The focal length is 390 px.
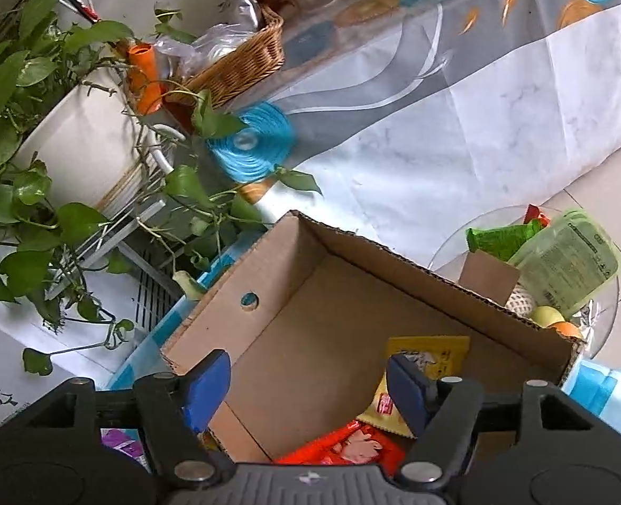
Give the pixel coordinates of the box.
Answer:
[347,317]

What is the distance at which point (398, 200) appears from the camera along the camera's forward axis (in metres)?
0.563

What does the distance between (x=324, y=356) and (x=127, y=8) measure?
0.685 metres

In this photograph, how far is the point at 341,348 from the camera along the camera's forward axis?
1.107ft

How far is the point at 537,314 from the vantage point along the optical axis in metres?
0.427

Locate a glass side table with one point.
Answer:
(447,253)

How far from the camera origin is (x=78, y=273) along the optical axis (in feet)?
1.386

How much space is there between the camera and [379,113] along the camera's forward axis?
47.2 centimetres

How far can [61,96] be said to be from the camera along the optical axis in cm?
36.1

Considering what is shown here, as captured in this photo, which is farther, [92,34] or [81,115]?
[81,115]

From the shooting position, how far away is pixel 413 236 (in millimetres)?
607

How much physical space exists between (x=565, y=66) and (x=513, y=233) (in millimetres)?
278

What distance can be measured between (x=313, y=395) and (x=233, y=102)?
37.7 cm

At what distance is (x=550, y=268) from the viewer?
442mm

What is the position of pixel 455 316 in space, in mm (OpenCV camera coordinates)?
(113, 49, 290)

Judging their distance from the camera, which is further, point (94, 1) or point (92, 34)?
point (94, 1)

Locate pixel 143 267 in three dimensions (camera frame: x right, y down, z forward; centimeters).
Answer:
(-31.5, 2.7, 69.9)

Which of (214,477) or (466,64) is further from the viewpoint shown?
(466,64)

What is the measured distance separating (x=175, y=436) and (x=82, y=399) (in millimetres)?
26
